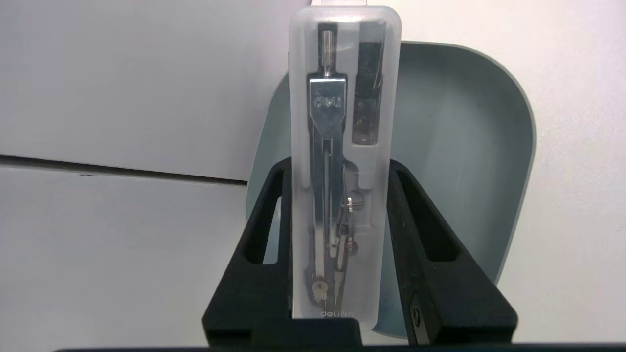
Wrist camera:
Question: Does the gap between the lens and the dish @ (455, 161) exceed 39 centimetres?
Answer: no

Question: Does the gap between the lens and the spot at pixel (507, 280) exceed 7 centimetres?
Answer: yes

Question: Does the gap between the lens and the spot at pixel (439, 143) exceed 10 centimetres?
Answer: yes

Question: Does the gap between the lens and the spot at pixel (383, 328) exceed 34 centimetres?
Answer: no

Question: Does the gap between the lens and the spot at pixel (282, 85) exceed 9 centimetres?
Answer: yes

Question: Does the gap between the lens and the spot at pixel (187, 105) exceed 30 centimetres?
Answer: no

